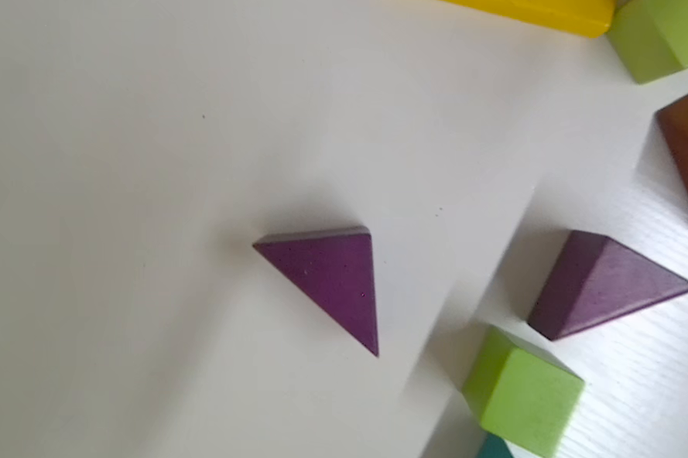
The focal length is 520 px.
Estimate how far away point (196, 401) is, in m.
0.20
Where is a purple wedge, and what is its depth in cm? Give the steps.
Location: (329, 276)
Endpoints: (313, 303), (372, 237)
Size in the image = sqrt((372 - 313)^2 + (303 - 237)^2) = 89 px
Actual size: about 3.1 cm
Distance from the camera = focal length * actual size / size in the image = 520 * 3.1 / 89 = 18.1 cm
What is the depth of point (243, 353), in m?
0.21
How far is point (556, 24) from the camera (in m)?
0.20
